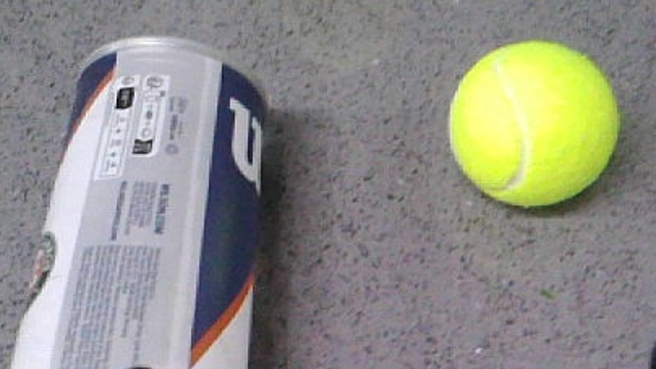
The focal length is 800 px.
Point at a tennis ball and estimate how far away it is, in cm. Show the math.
Position in the image: (535, 118)
Endpoints: (449, 123), (617, 123)
Apparent size = 617 - 449 = 168 px
Real size ≈ 6.5 cm
Distance from the camera = focal length · real size / apparent size = 800 · 6.5 / 168 = 31.0 cm
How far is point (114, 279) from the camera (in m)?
0.250
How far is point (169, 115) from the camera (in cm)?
28.7
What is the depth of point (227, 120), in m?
0.300
